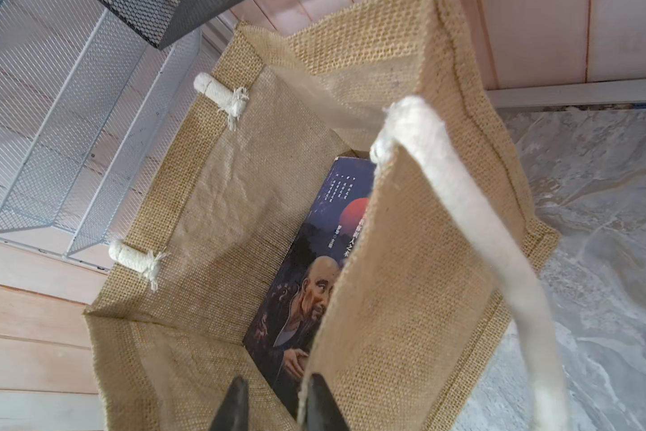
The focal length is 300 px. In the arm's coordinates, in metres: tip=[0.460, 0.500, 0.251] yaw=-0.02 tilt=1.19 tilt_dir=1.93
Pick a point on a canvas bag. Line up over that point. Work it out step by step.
Canvas bag: at (415, 323)
Spot straight below the gripper: (479, 419)
Error right in the image ≈ 0.012 m, after correcting for the viewing angle (in raw pixels, the point is left of the landing spot)
Error up in the image ≈ 0.039 m
Image right, in the arm's axes = (cos(yaw), sin(yaw)) = (cos(-0.02), sin(-0.02)) = (1.000, -0.020)
Image up, in the arm's axes = (-sin(yaw), cos(yaw)) = (0.020, 1.000)
Move = error right × image right + error up × image up = 0.012 × (1.000, -0.020) + 0.039 × (0.020, 1.000) = (0.013, 0.039) m
New position = tip + move = (0.460, 0.500) + (0.013, 0.039) = (0.473, 0.539) m
Length of the move = √(0.013² + 0.039²) = 0.041 m
Already lined up (within 0.02 m)? 0.041 ≥ 0.02, so no
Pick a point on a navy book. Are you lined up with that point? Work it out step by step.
Navy book: at (280, 334)
Spot straight below the gripper: (479, 419)
Error right in the image ≈ -0.115 m
Error up in the image ≈ 0.059 m
Image right, in the arm's axes = (cos(yaw), sin(yaw)) = (cos(-0.02), sin(-0.02)) = (1.000, -0.020)
Image up, in the arm's axes = (-sin(yaw), cos(yaw)) = (0.020, 1.000)
Move = error right × image right + error up × image up = -0.115 × (1.000, -0.020) + 0.059 × (0.020, 1.000) = (-0.114, 0.061) m
New position = tip + move = (0.460, 0.500) + (-0.114, 0.061) = (0.346, 0.561) m
Length of the move = √((-0.114)² + 0.061²) = 0.129 m
Lined up (within 0.02 m)? 0.129 ≥ 0.02, so no
